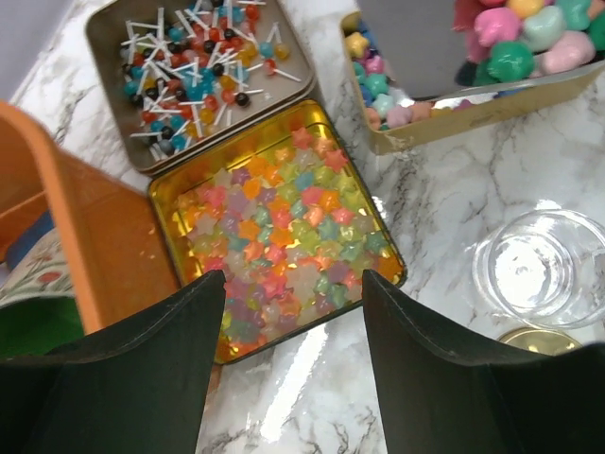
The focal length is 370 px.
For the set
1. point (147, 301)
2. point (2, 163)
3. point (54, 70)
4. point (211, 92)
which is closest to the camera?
point (147, 301)

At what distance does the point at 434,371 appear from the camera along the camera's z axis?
63 mm

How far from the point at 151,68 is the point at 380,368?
39.5 cm

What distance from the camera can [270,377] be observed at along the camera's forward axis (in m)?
0.330

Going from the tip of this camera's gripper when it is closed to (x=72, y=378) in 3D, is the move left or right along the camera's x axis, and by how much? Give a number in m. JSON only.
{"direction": "left", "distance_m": 0.027}

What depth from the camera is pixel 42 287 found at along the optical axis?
207 mm

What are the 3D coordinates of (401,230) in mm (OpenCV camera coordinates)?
(85, -1, 329)

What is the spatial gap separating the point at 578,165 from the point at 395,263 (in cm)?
17.6

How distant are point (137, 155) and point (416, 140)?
254 mm

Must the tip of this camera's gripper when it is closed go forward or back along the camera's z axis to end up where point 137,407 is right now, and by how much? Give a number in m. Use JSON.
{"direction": "back", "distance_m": 0.076}

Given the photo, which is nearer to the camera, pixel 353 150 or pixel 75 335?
pixel 75 335

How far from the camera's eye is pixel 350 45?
0.331 metres

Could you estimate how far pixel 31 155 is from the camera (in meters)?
0.282

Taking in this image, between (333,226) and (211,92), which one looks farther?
(211,92)

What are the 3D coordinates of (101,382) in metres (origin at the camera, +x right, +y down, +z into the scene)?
(-0.034, 0.025, 0.060)

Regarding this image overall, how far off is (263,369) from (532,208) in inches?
10.73

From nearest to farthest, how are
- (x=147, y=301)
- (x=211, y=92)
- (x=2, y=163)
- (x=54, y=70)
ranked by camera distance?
(x=147, y=301), (x=2, y=163), (x=211, y=92), (x=54, y=70)

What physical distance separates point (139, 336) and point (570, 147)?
36.3cm

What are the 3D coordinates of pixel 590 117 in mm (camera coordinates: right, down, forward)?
(244, -97, 313)

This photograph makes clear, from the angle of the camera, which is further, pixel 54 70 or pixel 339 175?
pixel 54 70

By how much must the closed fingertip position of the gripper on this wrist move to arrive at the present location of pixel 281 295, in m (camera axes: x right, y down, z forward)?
(-0.014, 0.037, 0.175)

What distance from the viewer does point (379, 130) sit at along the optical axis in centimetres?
32.7

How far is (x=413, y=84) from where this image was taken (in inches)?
7.34

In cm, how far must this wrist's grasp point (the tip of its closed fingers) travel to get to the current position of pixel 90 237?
13.1

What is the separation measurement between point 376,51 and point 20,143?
0.305 meters

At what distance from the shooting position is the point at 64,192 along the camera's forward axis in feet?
0.663

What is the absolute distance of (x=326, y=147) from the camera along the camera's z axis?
1.123 ft
